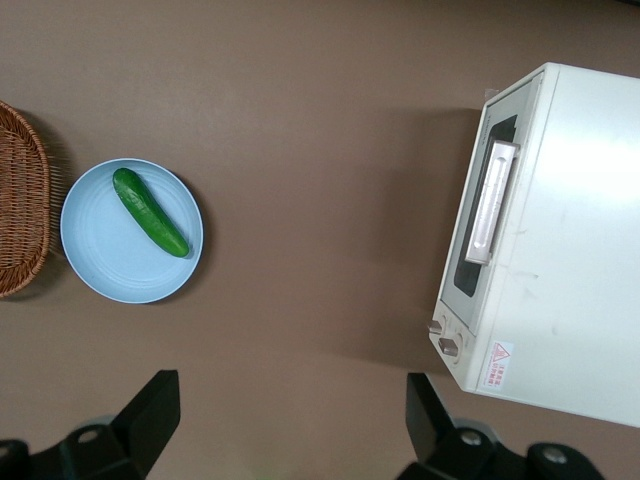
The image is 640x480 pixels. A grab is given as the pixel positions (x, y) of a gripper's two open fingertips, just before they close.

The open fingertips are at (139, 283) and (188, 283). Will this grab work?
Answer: No

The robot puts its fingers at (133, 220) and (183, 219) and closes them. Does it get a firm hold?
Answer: Yes

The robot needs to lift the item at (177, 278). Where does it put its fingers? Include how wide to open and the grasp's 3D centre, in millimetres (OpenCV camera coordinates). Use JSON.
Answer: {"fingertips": [[131, 218], [181, 216]], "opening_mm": 81, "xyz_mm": [-265, -36, 606]}

